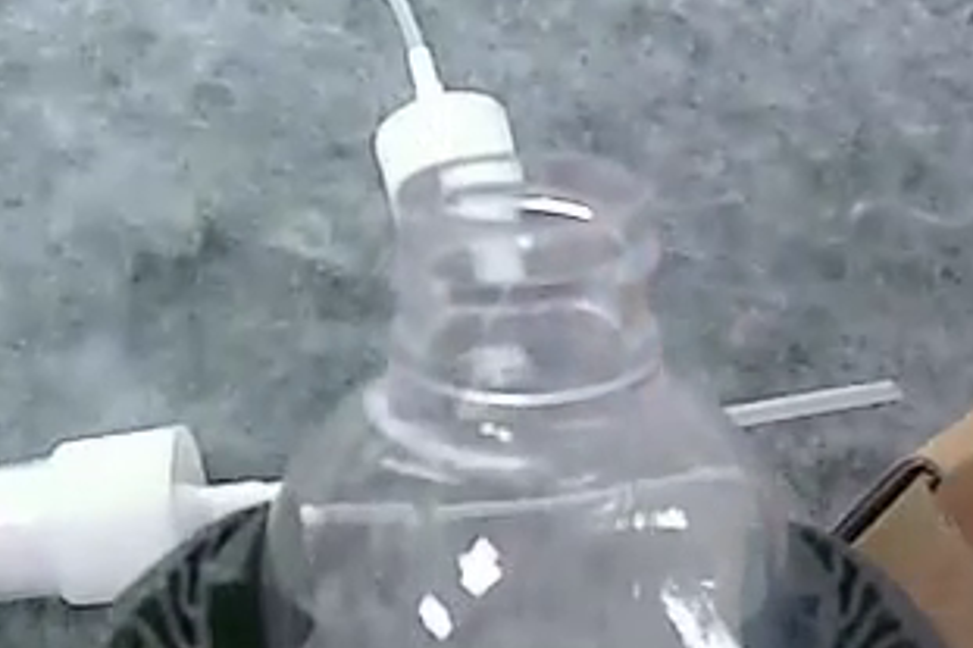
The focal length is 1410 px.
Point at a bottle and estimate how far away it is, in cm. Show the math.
Position in the image: (524, 543)
Edge pixels: (267, 597), (780, 597)
Apparent size = 780 - 267 = 513 px
Real size ≈ 4.5 cm
Distance = focal length × real size / apparent size = 1410 × 4.5 / 513 = 12.4 cm
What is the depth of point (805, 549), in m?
0.125
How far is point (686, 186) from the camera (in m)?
0.327
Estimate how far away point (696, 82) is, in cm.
34.5
